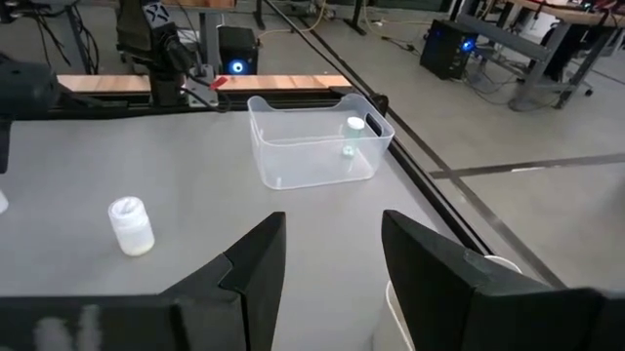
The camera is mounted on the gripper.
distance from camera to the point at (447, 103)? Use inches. Approximately 109 in.
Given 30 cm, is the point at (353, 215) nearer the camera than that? Nope.
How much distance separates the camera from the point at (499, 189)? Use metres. Approximately 1.91 m.
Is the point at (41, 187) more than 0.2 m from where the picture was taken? Yep.
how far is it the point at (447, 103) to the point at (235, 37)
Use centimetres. Approximately 187 cm.
